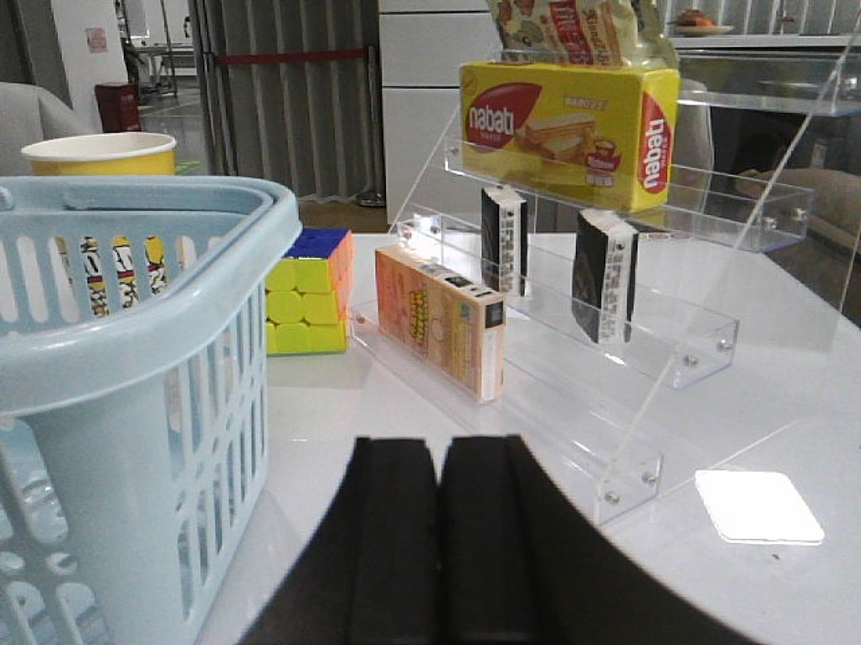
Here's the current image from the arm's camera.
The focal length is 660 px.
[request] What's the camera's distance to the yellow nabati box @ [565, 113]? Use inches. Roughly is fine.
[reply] 19 inches
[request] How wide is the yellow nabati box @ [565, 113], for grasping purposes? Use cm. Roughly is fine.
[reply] 9 centimeters
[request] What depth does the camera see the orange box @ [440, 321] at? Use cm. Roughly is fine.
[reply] 51 centimeters
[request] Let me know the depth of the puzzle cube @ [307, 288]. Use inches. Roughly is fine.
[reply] 22 inches
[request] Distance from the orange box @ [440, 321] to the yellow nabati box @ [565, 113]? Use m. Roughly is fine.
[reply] 0.18 meters
